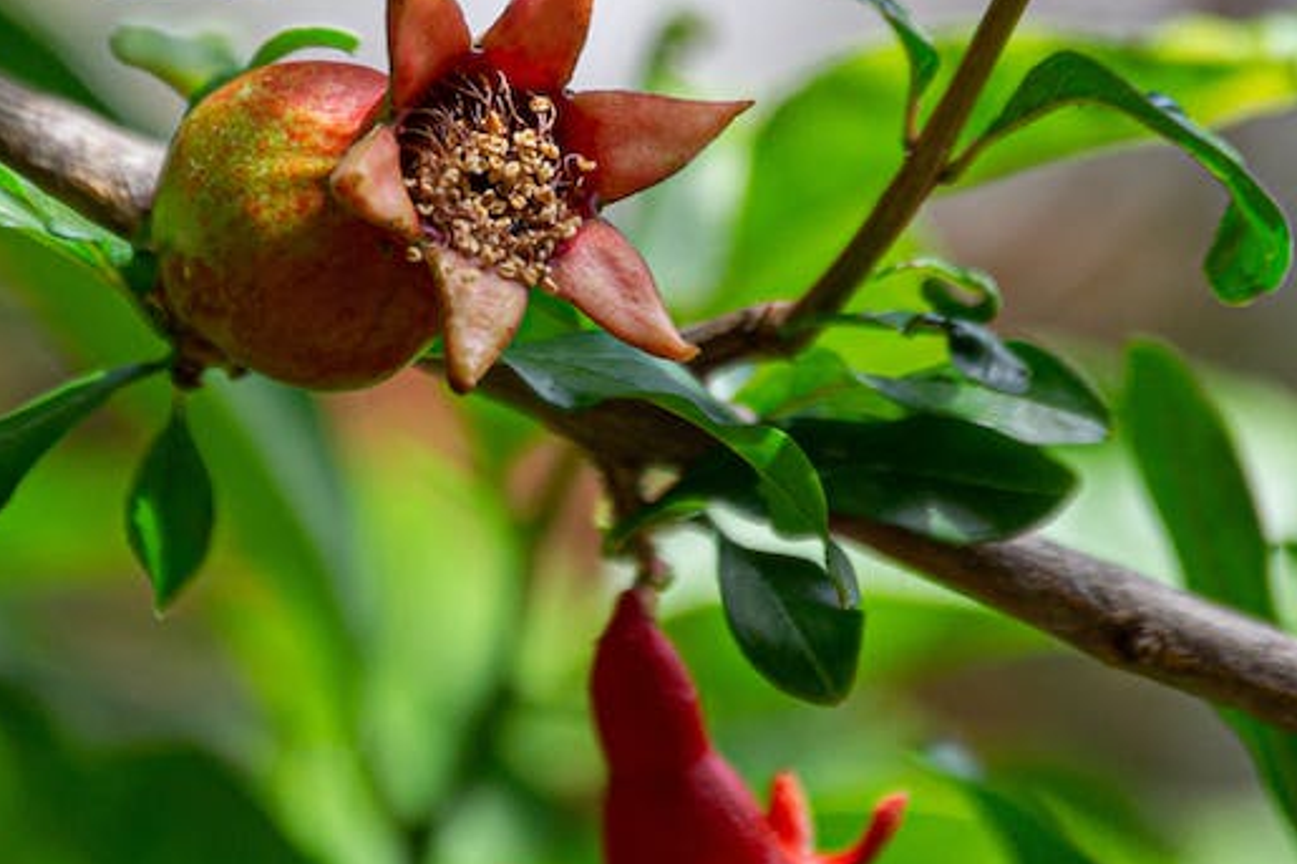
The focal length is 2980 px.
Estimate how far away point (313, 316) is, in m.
0.227
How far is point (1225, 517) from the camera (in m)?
0.282
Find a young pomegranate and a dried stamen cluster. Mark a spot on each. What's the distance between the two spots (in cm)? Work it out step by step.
Young pomegranate: pixel (419, 190), depth ≈ 22.9 cm
Dried stamen cluster: pixel (492, 175), depth ≈ 23.2 cm
Gap across the image ≈ 0.6 cm
Depth gap = 23.2 − 22.9 = 0.3 cm
Straight-line distance = √(gap across the image² + depth gap²) = √(0.6² + 0.3²) = 0.7 cm
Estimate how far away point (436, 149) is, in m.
0.232
